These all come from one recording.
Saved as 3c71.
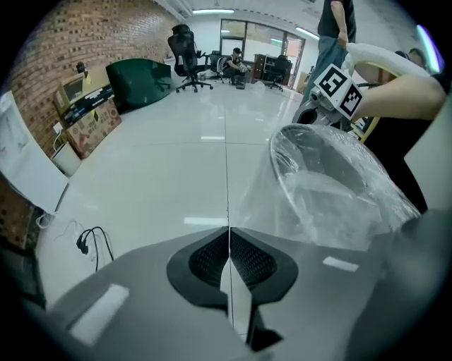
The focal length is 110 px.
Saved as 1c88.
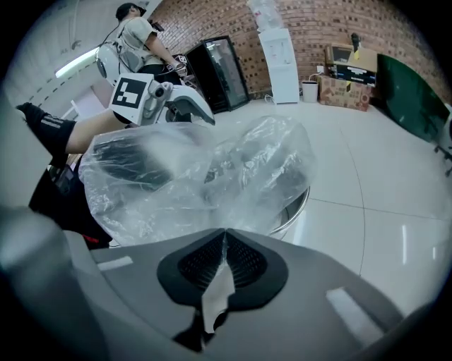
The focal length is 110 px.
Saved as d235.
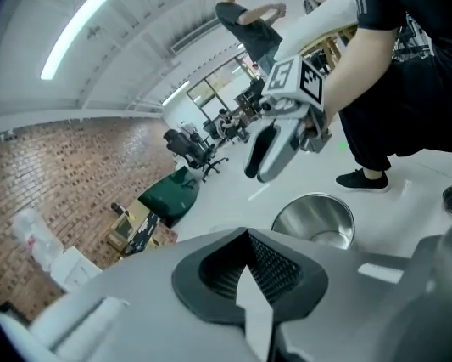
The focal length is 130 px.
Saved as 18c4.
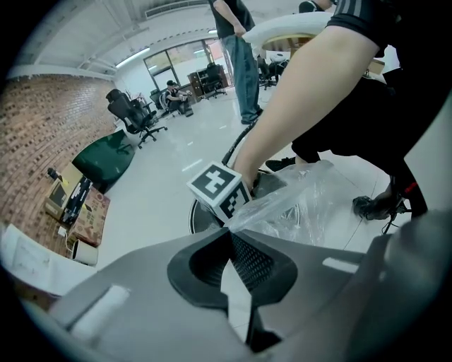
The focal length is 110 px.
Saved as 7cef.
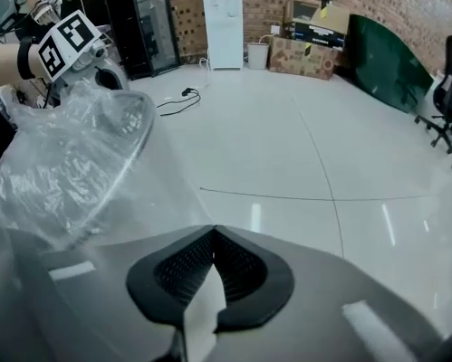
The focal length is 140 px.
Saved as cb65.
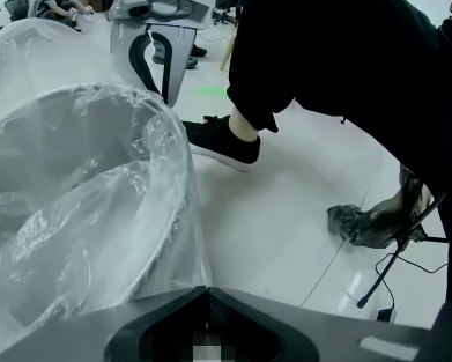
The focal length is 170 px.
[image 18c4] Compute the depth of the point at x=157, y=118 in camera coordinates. The point at x=157, y=118 appears at a camera distance of 3.494 metres.
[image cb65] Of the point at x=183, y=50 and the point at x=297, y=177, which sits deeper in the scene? Of the point at x=183, y=50 and the point at x=297, y=177, the one farther from the camera is the point at x=297, y=177.
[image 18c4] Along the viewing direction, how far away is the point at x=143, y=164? From the lens, the point at x=143, y=164 is about 1.216 metres away.
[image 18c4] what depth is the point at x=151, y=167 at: Relative to the camera, the point at x=151, y=167 sits at a depth of 1.095 metres.
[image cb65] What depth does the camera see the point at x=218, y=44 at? The estimated depth of the point at x=218, y=44 from the camera is 1.458 metres.
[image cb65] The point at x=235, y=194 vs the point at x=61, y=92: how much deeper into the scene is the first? The depth of the point at x=235, y=194 minus the depth of the point at x=61, y=92 comes out to 0.338 metres.
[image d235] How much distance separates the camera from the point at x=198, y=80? The point at x=198, y=80 appears at a camera distance of 4.078 metres.
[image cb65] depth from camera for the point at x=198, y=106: Looking through the camera, the point at x=198, y=106 is about 0.712 metres away.
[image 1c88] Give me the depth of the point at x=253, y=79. The depth of the point at x=253, y=79 is 1.234 metres.
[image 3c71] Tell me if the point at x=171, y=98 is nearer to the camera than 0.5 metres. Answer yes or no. No.
